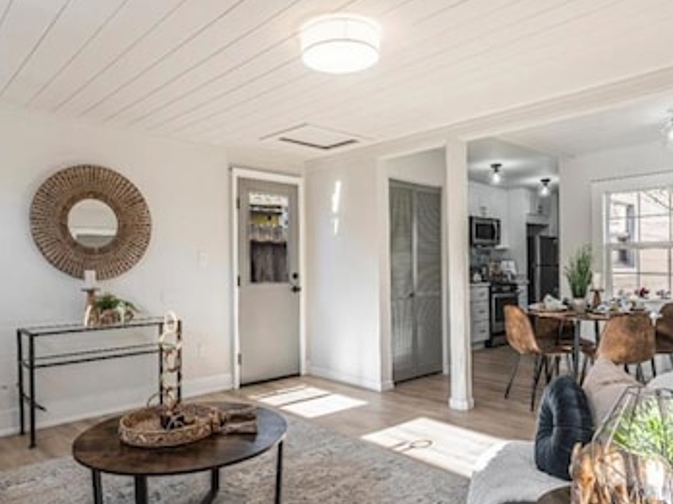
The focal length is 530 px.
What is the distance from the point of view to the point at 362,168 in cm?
500

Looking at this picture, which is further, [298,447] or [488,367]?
[488,367]

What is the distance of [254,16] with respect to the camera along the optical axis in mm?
2307

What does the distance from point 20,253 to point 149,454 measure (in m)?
2.47

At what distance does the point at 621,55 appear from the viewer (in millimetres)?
2799

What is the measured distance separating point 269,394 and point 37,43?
10.6 feet

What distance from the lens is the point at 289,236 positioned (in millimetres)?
5422

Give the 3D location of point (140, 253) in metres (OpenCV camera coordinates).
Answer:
(-1.60, 0.02, 4.35)

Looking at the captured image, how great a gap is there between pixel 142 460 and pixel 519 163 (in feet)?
17.2

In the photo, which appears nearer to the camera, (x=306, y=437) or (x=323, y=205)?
(x=306, y=437)

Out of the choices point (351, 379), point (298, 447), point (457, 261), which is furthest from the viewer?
point (351, 379)

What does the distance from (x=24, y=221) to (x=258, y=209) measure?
2026 mm

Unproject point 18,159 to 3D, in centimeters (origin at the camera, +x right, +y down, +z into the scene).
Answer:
(-226, -65, 380)

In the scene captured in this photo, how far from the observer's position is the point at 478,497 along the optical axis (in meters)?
1.90

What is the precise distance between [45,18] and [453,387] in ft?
11.9

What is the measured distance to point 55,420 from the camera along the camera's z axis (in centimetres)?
394

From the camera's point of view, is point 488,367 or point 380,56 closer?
point 380,56

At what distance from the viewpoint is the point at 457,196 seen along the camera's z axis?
169 inches

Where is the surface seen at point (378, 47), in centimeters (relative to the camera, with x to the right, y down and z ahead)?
(20, -96, 255)

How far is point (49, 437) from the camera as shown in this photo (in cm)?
365

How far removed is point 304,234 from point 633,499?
4.53 meters

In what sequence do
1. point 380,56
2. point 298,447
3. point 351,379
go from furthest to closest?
point 351,379, point 298,447, point 380,56

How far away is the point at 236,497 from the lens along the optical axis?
2.67 meters
